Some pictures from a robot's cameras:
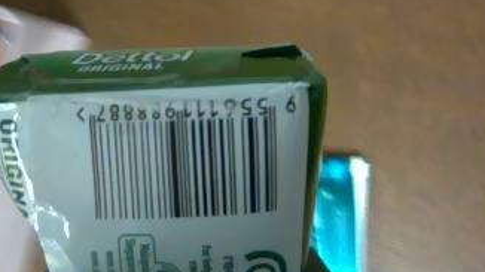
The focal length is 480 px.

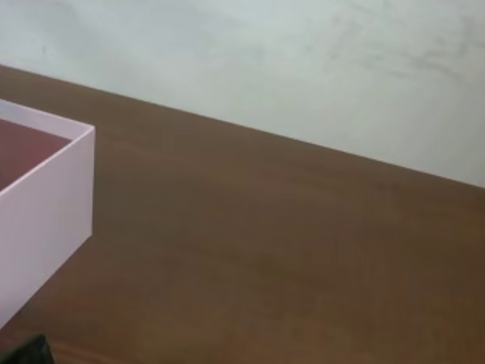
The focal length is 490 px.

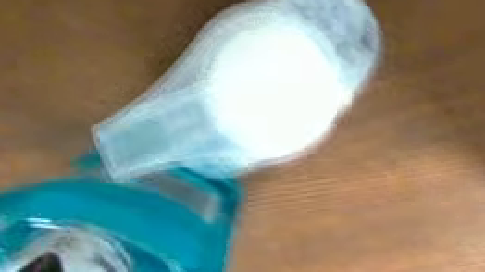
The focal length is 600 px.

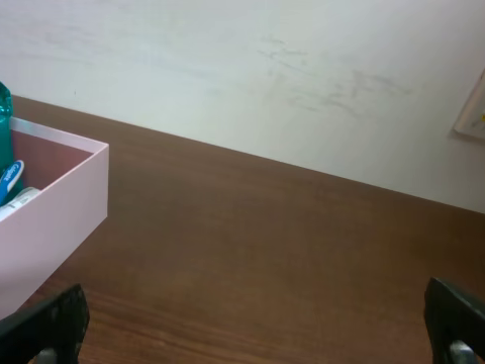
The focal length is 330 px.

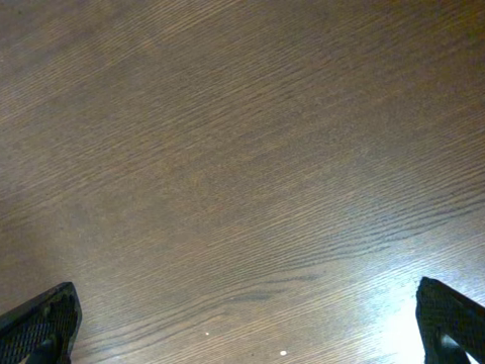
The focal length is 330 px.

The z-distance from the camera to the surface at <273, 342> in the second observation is 32.5 centimetres.
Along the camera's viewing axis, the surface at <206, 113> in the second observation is 63.3 centimetres out.
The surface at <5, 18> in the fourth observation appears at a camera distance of 56.1 centimetres.
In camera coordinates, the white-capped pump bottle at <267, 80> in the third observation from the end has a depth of 13.2 centimetres.
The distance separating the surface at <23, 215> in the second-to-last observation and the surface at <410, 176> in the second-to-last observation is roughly 61.0 centimetres.
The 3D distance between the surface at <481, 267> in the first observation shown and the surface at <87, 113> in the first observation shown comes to 28.3 centimetres.
